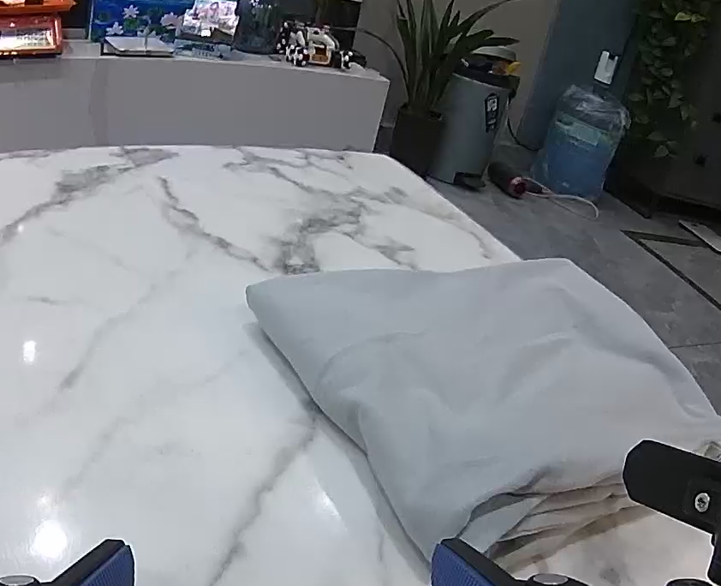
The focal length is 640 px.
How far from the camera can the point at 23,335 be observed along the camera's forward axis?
27.6 cm

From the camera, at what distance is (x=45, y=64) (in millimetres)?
1245

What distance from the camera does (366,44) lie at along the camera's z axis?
72.40 inches

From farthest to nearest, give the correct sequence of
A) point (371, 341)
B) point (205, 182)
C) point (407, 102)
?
1. point (407, 102)
2. point (205, 182)
3. point (371, 341)

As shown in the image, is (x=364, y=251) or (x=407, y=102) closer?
(x=364, y=251)

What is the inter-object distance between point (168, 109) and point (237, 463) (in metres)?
1.368

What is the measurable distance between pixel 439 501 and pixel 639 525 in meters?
0.123

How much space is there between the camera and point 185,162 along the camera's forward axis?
513 millimetres

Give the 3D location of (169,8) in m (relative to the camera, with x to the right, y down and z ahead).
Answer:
(-0.470, -0.761, 1.506)

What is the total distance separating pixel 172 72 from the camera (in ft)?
4.589

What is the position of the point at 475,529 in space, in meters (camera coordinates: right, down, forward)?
(0.041, 0.078, 0.204)

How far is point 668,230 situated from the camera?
7.897 ft

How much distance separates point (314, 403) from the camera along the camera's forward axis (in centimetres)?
28.5

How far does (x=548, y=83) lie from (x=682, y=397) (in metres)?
2.186

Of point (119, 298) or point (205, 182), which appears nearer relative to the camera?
point (119, 298)

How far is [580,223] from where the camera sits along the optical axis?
2.075 m

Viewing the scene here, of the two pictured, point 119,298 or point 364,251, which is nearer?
point 119,298

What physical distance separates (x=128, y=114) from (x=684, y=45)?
2.012 m

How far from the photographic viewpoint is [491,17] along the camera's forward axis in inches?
78.61

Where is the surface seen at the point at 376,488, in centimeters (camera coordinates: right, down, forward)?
(0.7, 7.8, 24.8)

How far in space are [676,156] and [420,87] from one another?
1.203m

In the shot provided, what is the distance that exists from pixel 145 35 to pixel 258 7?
29.9cm

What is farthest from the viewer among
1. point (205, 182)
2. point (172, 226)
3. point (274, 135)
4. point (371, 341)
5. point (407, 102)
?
point (407, 102)
